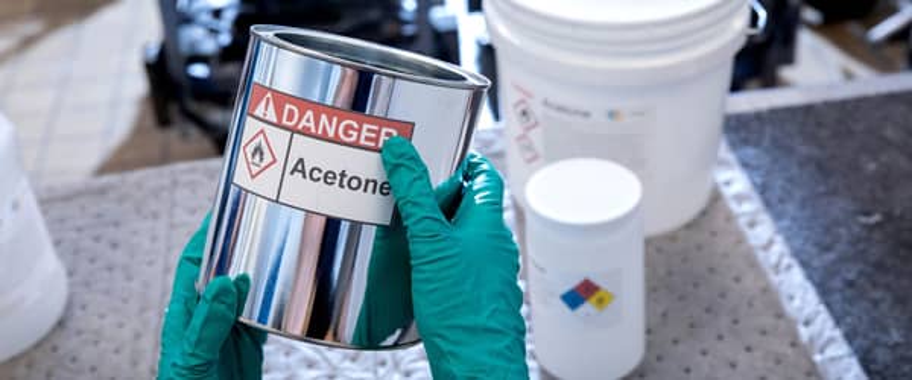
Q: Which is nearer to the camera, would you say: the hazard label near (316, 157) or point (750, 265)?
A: the hazard label near (316, 157)
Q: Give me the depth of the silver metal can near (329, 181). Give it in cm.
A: 73.0 centimetres
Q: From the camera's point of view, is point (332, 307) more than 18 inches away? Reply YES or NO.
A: YES
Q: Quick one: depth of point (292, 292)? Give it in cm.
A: 75.7 centimetres
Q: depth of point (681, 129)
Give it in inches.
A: 39.6 inches
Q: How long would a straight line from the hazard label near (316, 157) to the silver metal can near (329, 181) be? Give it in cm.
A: 1.3 centimetres
